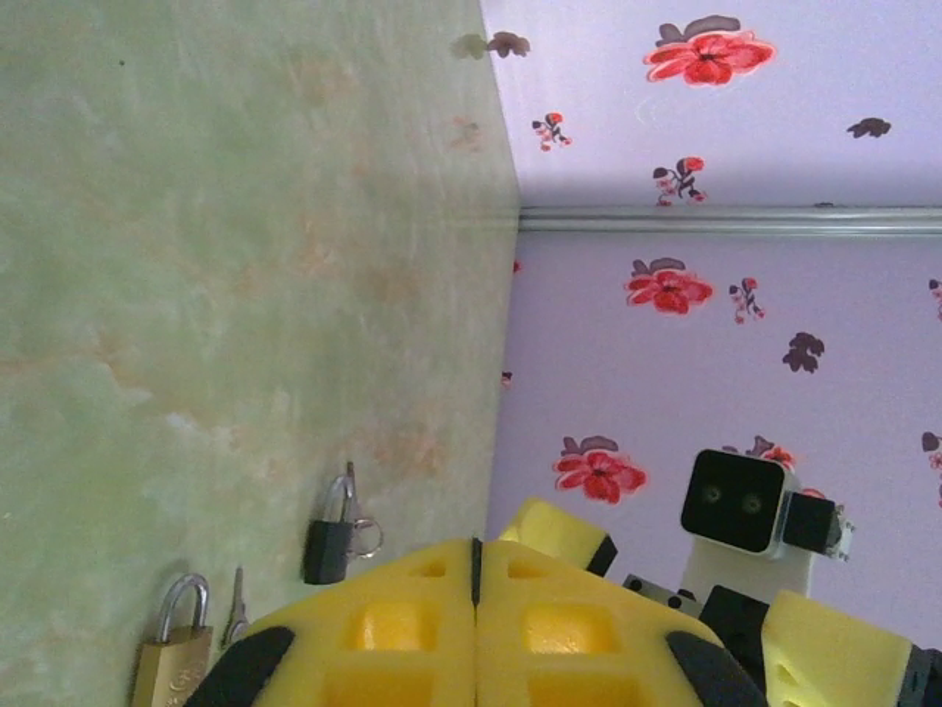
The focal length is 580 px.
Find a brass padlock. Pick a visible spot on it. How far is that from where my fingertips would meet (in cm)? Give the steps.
Where the fingertips would meet: pixel (477, 534), depth ≈ 9.5 cm
Brass padlock: pixel (174, 659), depth ≈ 17.3 cm
Forward = object depth - fingertip depth = 17.3 - 9.5 = 7.8 cm
Right of the fingertips ≈ -9.1 cm
Down from the fingertips ≈ 6.2 cm
Straight-line distance = √(forward² + right² + down²) = √(7.8² + (-9.1)² + 6.2²) = 13.5 cm
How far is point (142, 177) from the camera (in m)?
0.163
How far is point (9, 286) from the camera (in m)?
0.128
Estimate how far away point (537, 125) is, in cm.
69.1
